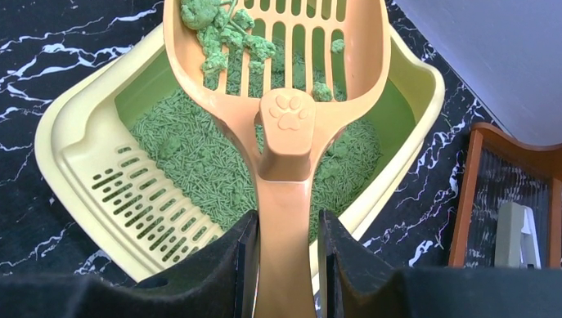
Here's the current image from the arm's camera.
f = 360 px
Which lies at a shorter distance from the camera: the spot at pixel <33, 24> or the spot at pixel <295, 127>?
The spot at pixel <295, 127>.
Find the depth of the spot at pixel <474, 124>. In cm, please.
53.9 cm.
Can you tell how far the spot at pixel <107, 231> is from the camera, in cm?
28.4 cm.
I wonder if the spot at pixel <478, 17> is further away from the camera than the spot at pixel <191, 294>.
Yes.
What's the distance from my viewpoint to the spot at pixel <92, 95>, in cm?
30.6 cm.
